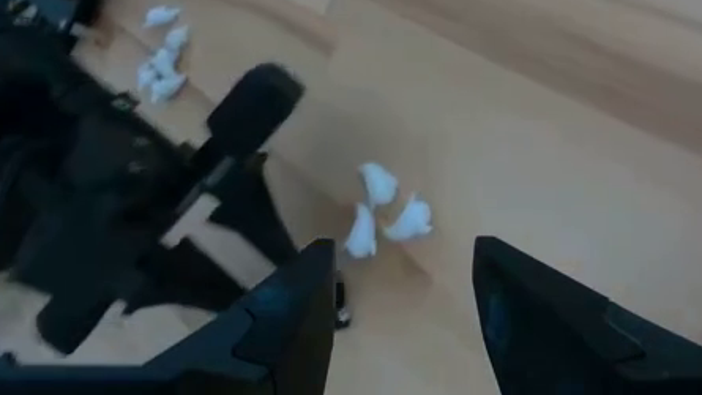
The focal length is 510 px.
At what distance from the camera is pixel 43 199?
0.20 meters

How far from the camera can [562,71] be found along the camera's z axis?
241mm

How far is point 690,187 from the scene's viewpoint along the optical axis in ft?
0.67

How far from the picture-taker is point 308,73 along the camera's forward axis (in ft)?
1.10

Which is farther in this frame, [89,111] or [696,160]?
[89,111]

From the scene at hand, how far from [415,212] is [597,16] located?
0.13m

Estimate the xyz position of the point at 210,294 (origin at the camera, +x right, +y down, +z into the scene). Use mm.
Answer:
(-73, 50, 274)

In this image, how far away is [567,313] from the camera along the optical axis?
7.2 cm

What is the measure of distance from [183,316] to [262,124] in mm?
191

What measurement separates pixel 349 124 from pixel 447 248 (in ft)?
0.33

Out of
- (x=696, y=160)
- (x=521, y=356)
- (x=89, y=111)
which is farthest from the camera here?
(x=89, y=111)

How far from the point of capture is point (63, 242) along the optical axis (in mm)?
202

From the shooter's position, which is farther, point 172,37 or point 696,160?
point 172,37

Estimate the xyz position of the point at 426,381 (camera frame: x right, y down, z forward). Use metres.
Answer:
(0.037, 0.090, 0.256)

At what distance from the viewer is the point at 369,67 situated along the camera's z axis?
1.009 feet

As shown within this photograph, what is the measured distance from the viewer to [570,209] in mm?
230

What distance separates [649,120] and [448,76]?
102 millimetres

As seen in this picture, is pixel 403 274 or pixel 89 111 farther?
pixel 403 274

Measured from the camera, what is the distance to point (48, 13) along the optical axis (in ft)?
1.72

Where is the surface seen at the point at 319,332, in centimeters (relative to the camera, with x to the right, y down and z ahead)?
(-0.5, 2.1, 8.3)

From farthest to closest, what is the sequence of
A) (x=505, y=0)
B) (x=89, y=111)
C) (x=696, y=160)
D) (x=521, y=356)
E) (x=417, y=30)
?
(x=417, y=30) > (x=505, y=0) > (x=89, y=111) > (x=696, y=160) > (x=521, y=356)

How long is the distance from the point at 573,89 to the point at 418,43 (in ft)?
0.30
